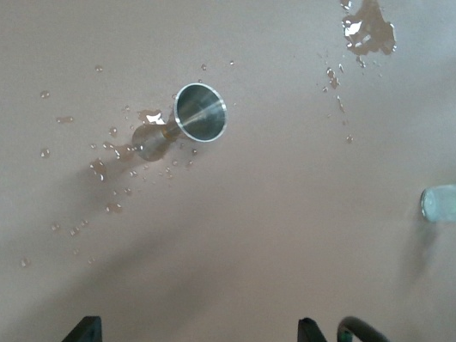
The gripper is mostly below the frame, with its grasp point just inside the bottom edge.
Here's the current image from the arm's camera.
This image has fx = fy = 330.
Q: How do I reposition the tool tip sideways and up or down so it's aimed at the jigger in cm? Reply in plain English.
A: 0.8 cm left and 13.9 cm up in the end effector's frame.
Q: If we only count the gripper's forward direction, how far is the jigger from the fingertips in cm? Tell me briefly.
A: Around 13.5 cm to go.
